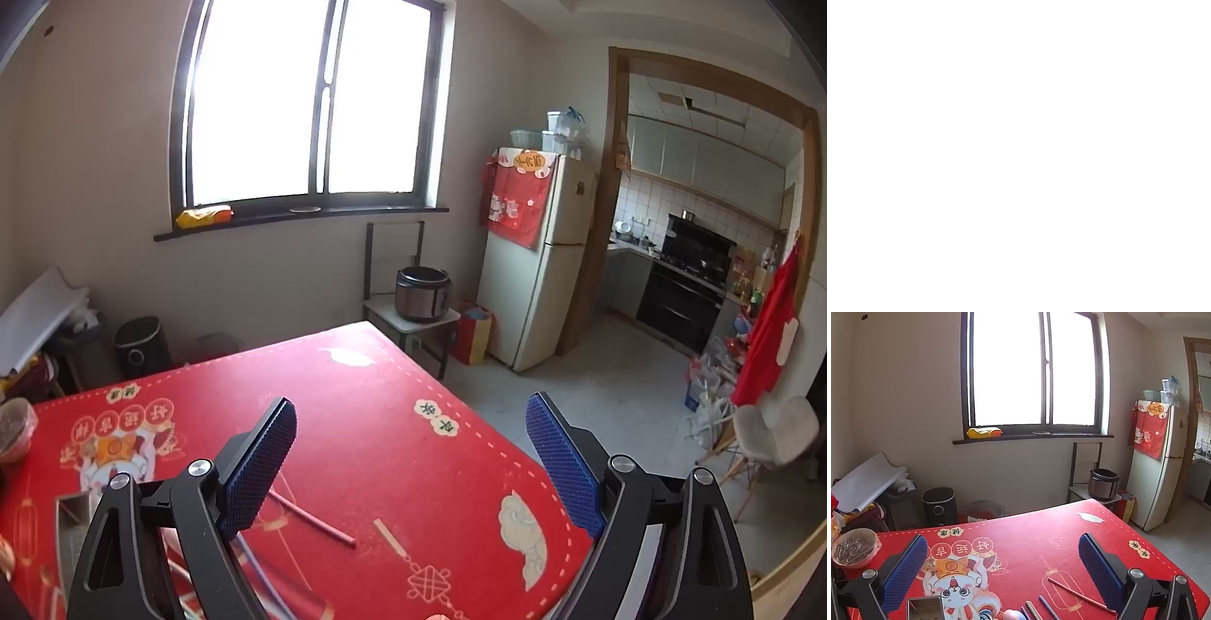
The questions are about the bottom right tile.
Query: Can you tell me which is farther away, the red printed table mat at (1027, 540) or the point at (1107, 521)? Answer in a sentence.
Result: Of the pair the red printed table mat at (1027, 540) and the point at (1107, 521), the one farther out is the point at (1107, 521).
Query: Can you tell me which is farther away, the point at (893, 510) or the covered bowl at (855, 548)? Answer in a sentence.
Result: Of the pair the point at (893, 510) and the covered bowl at (855, 548), the one farther out is the point at (893, 510).
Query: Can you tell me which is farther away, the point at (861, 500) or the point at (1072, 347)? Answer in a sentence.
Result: Of the pair the point at (861, 500) and the point at (1072, 347), the one farther out is the point at (1072, 347).
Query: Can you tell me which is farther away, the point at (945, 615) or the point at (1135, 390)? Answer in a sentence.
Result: Of the pair the point at (945, 615) and the point at (1135, 390), the one farther out is the point at (1135, 390).
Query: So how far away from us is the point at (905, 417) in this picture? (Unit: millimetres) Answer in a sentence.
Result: The z-distance from the camera to the point at (905, 417) is 1086 mm.
